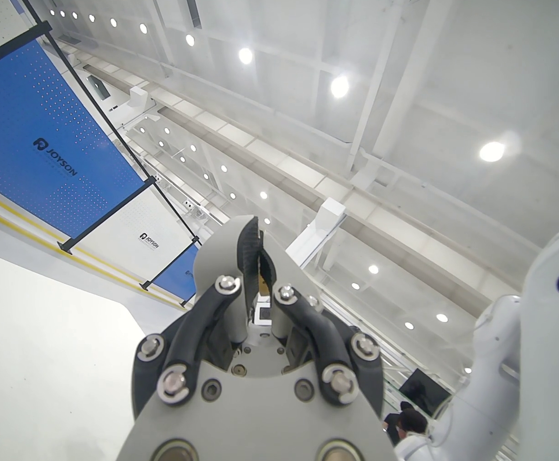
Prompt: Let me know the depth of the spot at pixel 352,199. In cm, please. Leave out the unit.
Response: 713.4

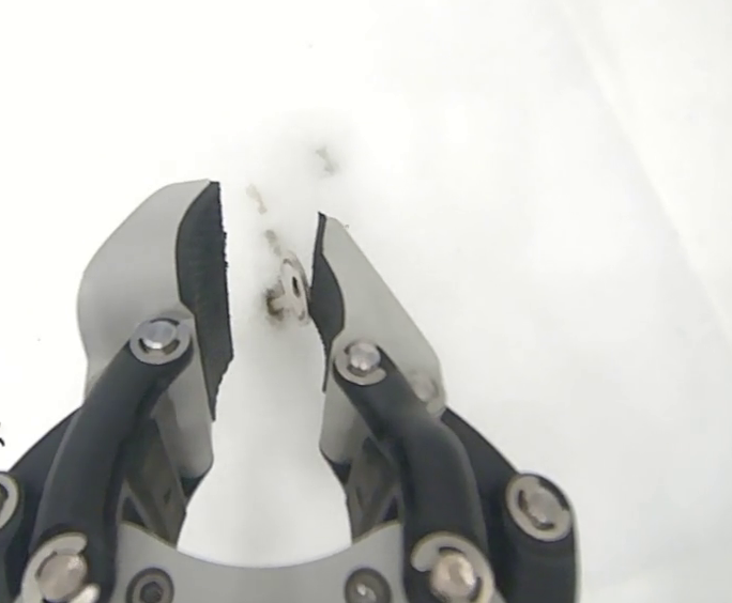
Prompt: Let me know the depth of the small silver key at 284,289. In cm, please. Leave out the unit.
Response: 15.5

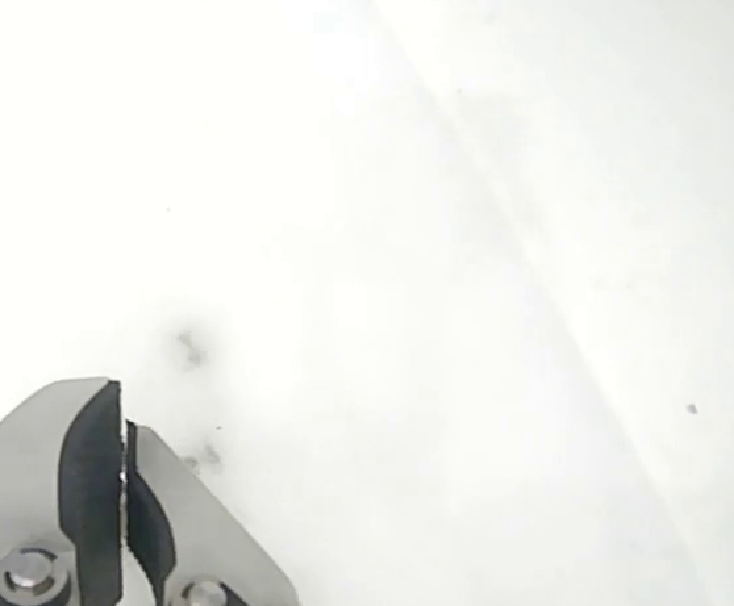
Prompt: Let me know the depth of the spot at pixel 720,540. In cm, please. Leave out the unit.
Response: 16.5

